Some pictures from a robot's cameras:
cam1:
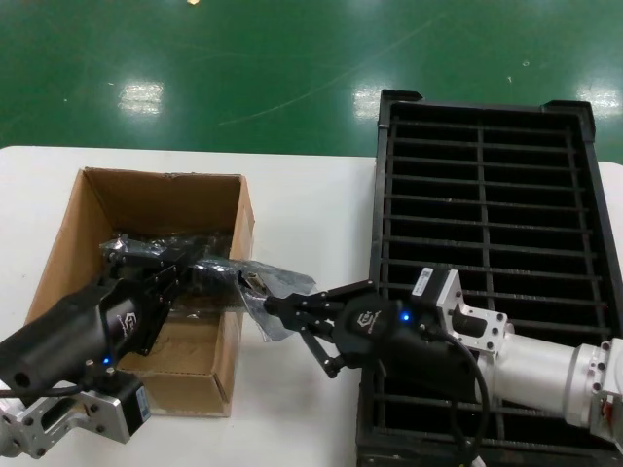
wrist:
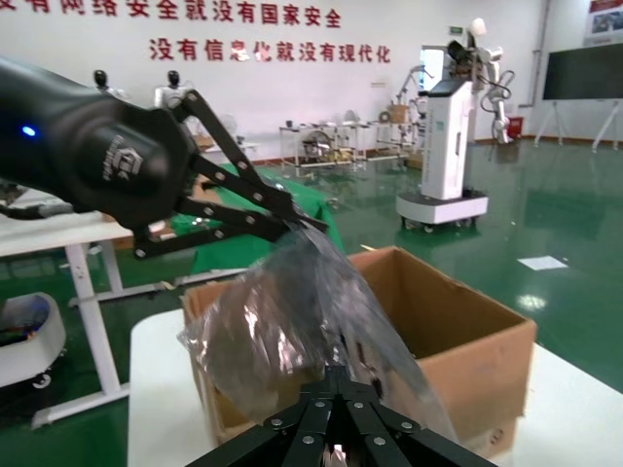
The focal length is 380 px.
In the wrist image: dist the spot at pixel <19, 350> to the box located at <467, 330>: 1.65 metres.
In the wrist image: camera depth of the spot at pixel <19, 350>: 1.42 metres.
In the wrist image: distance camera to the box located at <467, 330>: 0.46 metres.
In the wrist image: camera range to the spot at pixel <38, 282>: 2.56 metres.
